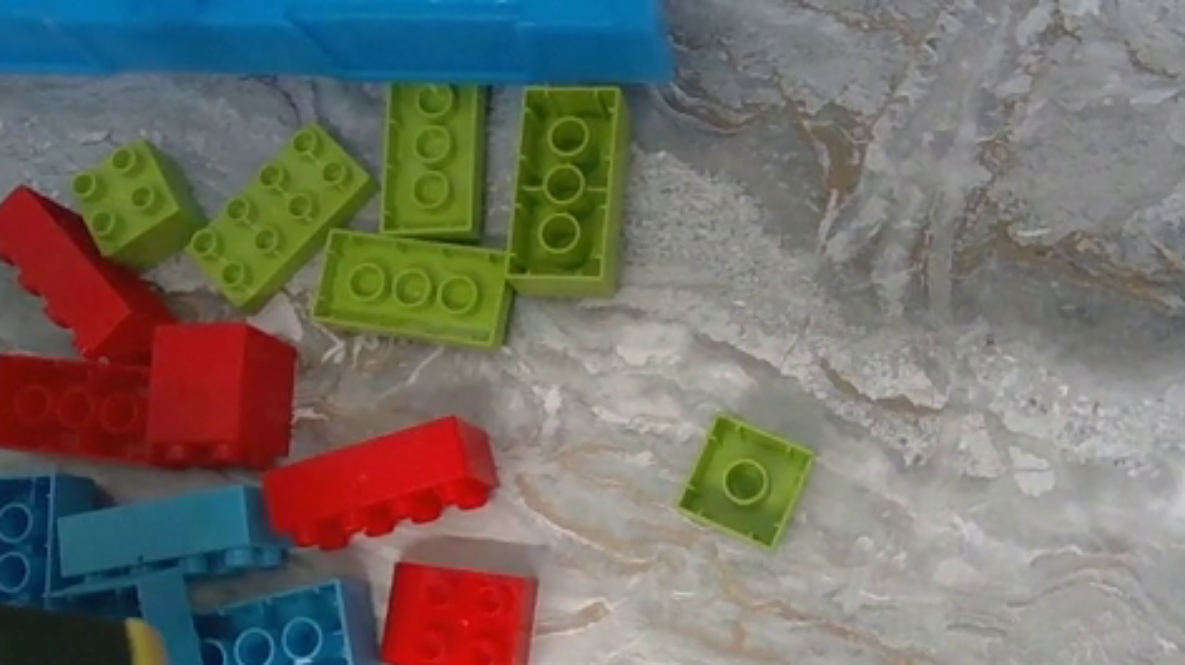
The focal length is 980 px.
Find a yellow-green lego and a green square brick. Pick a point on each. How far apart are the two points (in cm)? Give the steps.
Yellow-green lego: at (433, 174), depth ~ 32.5 cm
Green square brick: at (139, 202), depth ~ 32.8 cm
Gap across the image ~ 10.1 cm
Depth gap = 32.8 - 32.5 = 0.3 cm
Straight-line distance = sqrt(gap across the image**2 + depth gap**2) = sqrt(10.1**2 + 0.3**2) = 10.1 cm
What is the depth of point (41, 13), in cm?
30.3
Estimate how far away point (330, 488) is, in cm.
29.5
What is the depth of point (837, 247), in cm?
31.5
